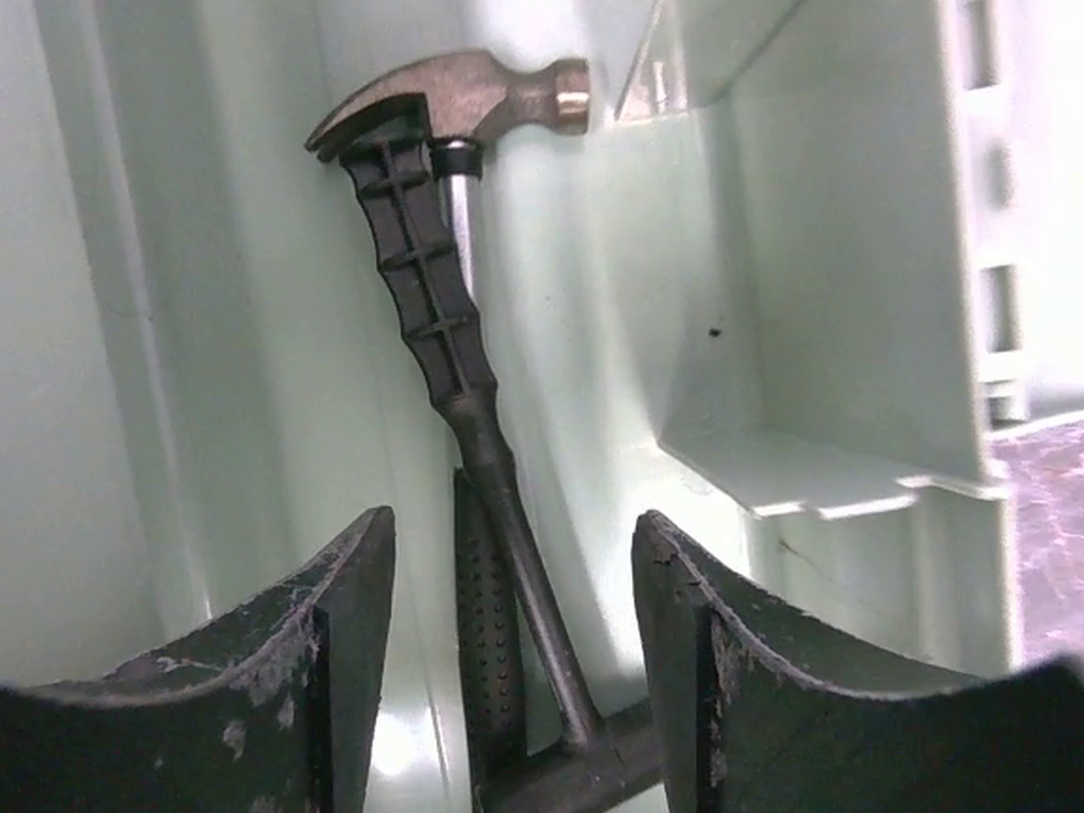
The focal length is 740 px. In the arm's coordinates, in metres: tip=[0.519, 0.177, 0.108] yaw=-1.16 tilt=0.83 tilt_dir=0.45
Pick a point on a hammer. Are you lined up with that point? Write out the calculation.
Hammer: at (433, 230)
Going straight down, the gripper lands at: (528, 481)
Offset right in the image ≈ -0.024 m
Offset up in the image ≈ 0.074 m
Image right, in the arm's axes = (cos(yaw), sin(yaw)) = (cos(-1.16), sin(-1.16)) = (0.399, -0.917)
Image up, in the arm's axes = (-sin(yaw), cos(yaw)) = (0.917, 0.399)
Move = offset right × image right + offset up × image up = -0.024 × (0.399, -0.917) + 0.074 × (0.917, 0.399) = (0.058, 0.052) m
Goal = tip + move = (0.519, 0.177) + (0.058, 0.052) = (0.577, 0.229) m
Length of the move = √(0.058² + 0.052²) = 0.078 m
Lined up (within 0.02 m)? 0.078 ≥ 0.02, so no
